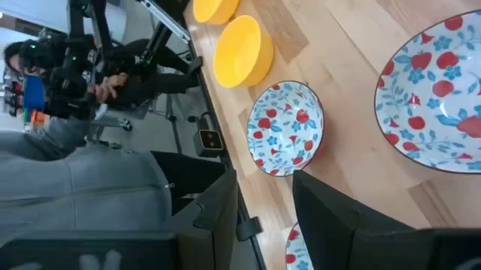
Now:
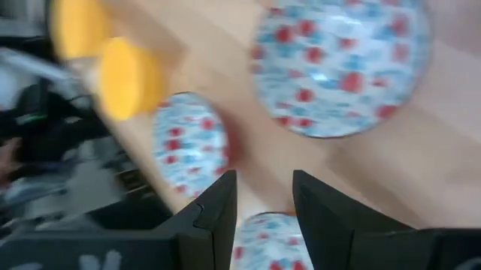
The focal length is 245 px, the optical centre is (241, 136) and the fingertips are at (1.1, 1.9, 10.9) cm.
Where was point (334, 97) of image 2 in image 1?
[449, 134]
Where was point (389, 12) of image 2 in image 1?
out of view
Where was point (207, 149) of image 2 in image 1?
[293, 138]
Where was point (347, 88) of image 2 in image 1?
[465, 130]
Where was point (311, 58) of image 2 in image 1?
[439, 91]
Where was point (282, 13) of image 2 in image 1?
[431, 40]
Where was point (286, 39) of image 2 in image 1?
[422, 65]
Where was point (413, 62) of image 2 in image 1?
out of view
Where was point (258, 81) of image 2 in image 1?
[379, 95]
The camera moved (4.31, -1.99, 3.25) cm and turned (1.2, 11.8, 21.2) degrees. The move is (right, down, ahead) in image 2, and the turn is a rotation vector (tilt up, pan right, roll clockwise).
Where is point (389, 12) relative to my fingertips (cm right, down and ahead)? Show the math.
In image 1: out of view, so can't triangulate
Estimated depth ≈ 17.2 cm
Right of the camera ≈ 10.6 cm
Down from the camera ≈ -8.9 cm
Offset = (right, down, depth) − fingertips = (10.6, -8.9, 17.2) − (1.1, 1.9, 10.9) = (9.5, -10.8, 6.3) cm
If I closed now, would that point be between the fingertips? no
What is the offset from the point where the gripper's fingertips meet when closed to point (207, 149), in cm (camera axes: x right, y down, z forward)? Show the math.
In image 1: (293, 138)
Lens distortion: small
With the camera's turn undone = (293, 138) rotated by (-1.2, -11.8, -21.2) degrees = (241, 134)
Shift in x = 241 − 207 = 34 px
Pixels from centre = 241 − 241 = 0 px
Depth = (focal length × move right − pixels from centre × move ahead) / shift = (245 × 4.31 − 0 × 3.25) / 34 = (1055.95 − 0) / 34 = 1055.95 / 34 = 31.1 cm
Right of the camera = (x − centre x) × depth / focal length = (207 − 241) × 31.1 / 245 = -4.3 cm
Down from the camera = (y − centre y) × depth / focal length = (149 − 136) × 31.1 / 245 = 1.7 cm
Offset = (right, down, depth) − fingertips = (-4.3, 1.7, 31.1) − (1.1, 1.9, 10.9) = (-5.4, -0.2, 20.2) cm
If I closed now, would that point be between the fingertips? no
